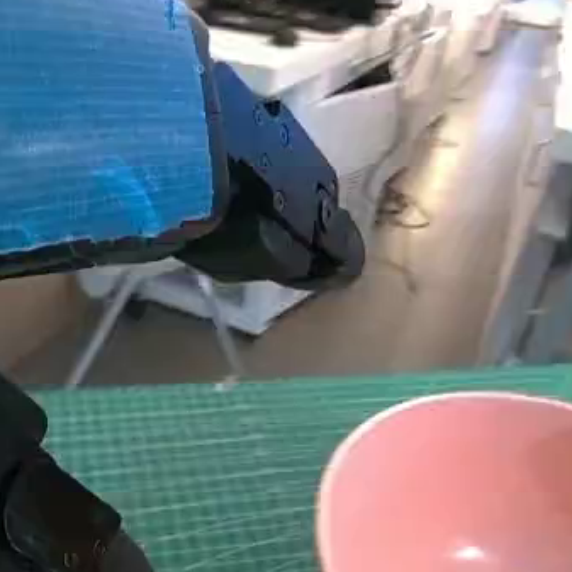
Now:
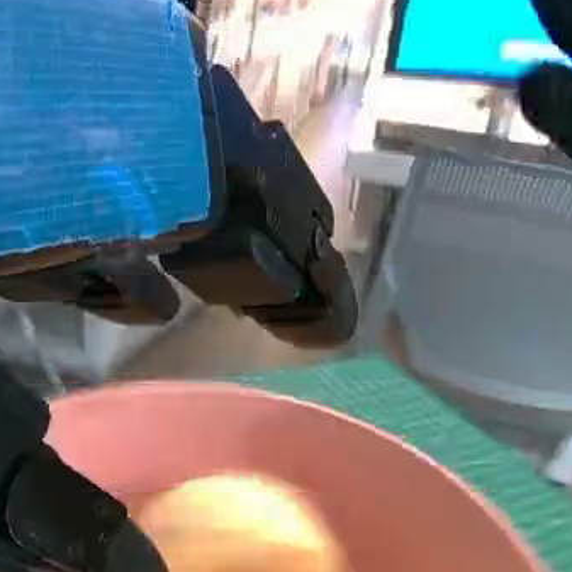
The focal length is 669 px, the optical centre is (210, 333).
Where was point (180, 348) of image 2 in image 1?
[336, 315]
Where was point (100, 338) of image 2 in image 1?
[263, 299]
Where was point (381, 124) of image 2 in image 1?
out of view
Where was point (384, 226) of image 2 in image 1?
out of view
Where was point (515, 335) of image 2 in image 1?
out of view
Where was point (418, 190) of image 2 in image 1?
out of view
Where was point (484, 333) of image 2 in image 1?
out of view
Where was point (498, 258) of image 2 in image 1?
out of view
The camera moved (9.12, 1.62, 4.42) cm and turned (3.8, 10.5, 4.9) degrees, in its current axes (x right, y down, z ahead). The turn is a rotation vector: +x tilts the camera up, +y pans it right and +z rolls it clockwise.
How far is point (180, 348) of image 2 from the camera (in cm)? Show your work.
In image 1: (336, 315)
Lens distortion: small
With the camera's turn undone = (336, 315) rotated by (-3.8, -10.5, -4.9) degrees = (212, 354)
Parallax in x = 212 - 180 = 32 px
Pixels from centre = 212 - 210 = 2 px
Depth = (focal length · move right - pixels from centre · move ahead) / parallax = (669 · 9.12 - 2 · 4.42) / 32 = (6101.28 - 8.84) / 32 = 6092.44 / 32 = 190.4 cm
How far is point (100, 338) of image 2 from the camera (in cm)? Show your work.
In image 1: (263, 299)
Lens distortion: small
With the camera's turn undone = (263, 299) rotated by (-3.8, -10.5, -4.9) degrees = (139, 344)
Parallax in x = 139 - 100 = 39 px
Pixels from centre = 139 - 210 = -71 px
Depth = (focal length · move right - pixels from centre · move ahead) / parallax = (669 · 9.12 - (-71) · 4.42) / 39 = (6101.28 - (-313.82)) / 39 = 6415.1 / 39 = 164.5 cm
